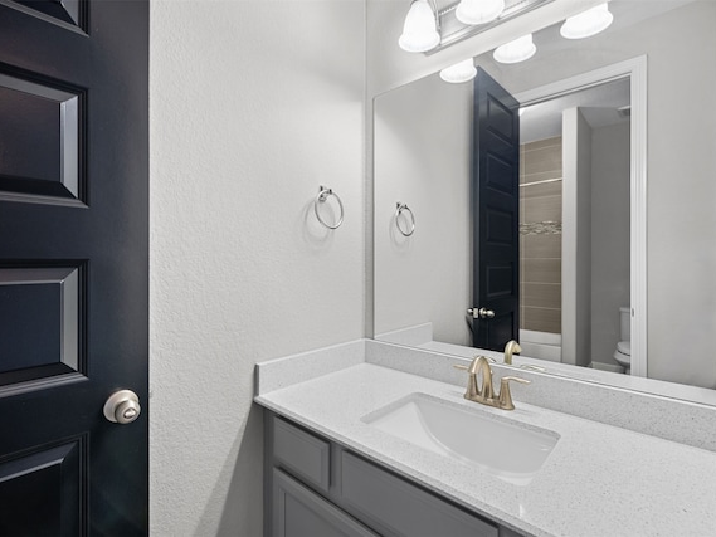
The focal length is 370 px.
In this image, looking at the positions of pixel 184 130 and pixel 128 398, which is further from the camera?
pixel 184 130

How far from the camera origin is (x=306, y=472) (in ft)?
3.41

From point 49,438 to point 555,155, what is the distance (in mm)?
1492

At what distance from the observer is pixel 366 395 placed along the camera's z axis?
3.95 ft

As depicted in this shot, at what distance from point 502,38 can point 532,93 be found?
221 mm

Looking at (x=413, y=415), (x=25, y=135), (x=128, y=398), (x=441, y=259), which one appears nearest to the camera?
(x=25, y=135)

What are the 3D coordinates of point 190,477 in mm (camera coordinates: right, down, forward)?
(-476, 593, 1034)

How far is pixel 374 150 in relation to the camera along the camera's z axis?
5.13 feet

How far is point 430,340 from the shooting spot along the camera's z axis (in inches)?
57.0

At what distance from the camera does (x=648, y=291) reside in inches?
39.9

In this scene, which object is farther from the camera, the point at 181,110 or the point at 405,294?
the point at 405,294

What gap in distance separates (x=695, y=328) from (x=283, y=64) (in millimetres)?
1436

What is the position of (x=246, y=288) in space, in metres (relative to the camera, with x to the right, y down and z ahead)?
(-0.36, 0.06, 1.16)

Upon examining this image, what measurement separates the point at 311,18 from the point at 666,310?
1.49 metres

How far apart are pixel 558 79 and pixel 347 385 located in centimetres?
120

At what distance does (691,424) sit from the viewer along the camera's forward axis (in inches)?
35.4

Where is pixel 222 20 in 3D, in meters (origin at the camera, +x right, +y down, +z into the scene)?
(-0.41, -0.75, 1.10)

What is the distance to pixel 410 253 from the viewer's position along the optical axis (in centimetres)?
152

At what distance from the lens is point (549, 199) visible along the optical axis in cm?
118

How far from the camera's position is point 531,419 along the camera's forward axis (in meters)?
1.04

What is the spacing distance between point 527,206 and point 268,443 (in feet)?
3.75

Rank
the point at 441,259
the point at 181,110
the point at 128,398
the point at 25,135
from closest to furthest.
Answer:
the point at 25,135 → the point at 128,398 → the point at 181,110 → the point at 441,259
